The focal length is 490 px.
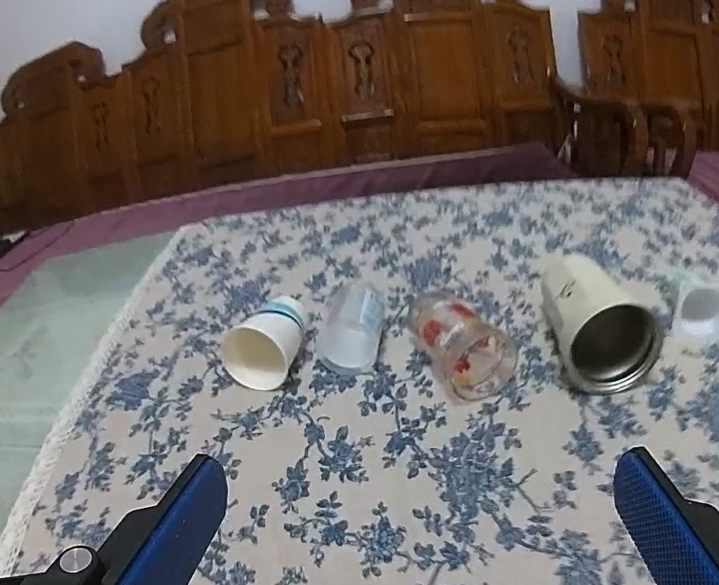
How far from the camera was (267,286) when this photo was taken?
0.628 m

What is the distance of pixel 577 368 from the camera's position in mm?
376

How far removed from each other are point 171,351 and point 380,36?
3.898 ft

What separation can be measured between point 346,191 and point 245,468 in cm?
94.2

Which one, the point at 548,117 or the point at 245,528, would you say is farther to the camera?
the point at 548,117

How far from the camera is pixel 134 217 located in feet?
4.475

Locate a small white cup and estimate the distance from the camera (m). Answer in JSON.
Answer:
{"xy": [700, 310], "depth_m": 0.404}

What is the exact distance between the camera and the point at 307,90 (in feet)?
4.568

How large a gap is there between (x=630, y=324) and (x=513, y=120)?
116.3 centimetres

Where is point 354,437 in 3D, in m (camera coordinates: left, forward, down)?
(0.006, 0.387, 0.119)

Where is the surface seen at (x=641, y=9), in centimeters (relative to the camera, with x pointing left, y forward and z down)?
(-88.2, 119.1, -95.5)

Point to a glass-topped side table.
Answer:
[30,352]

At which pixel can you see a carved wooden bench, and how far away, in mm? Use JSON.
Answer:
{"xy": [423, 84], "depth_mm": 1361}

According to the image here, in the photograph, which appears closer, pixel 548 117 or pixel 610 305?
pixel 610 305

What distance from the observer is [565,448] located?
33.9 centimetres

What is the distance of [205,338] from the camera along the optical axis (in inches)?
21.50

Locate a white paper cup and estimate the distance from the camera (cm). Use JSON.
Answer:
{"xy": [263, 342], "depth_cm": 43.3}

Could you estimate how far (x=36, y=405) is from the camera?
48.7 cm

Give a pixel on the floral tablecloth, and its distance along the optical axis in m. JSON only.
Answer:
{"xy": [423, 494], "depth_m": 0.327}

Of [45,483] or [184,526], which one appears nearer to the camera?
[184,526]

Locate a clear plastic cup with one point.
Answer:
[352,328]

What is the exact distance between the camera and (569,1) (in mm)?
1251

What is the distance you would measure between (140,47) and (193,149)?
444 mm
